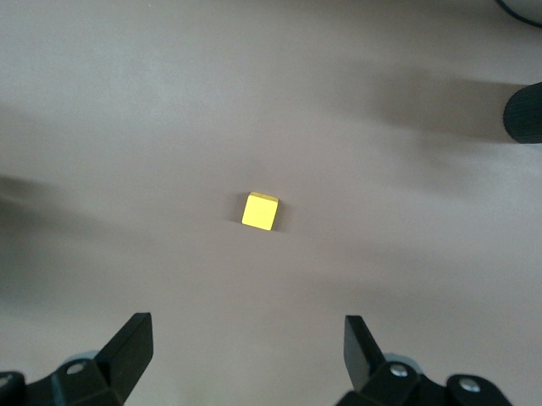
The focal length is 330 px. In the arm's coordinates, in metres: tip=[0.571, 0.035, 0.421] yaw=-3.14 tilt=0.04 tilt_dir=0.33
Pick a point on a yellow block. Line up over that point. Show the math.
Yellow block: at (260, 211)
Spot straight below the gripper: (273, 210)
Error right in the picture ≈ -0.022 m
Error up in the picture ≈ 0.000 m
Picture right, in the arm's axes = (cos(yaw), sin(yaw)) = (cos(-3.14), sin(-3.14)) = (-1.000, -0.002)
Picture up, in the arm's axes = (-sin(yaw), cos(yaw)) = (0.002, -1.000)
Move = error right * picture right + error up * picture up = -0.022 * (-1.000, -0.002) + 0.000 * (0.002, -1.000) = (0.022, 0.000) m
Goal = tip + move = (0.571, 0.035) + (0.022, 0.000) = (0.593, 0.035) m
Length of the move = sqrt(0.022^2 + 0.000^2) = 0.022 m
Lined up before the move (within 0.02 m)? 0.022 >= 0.02, so no
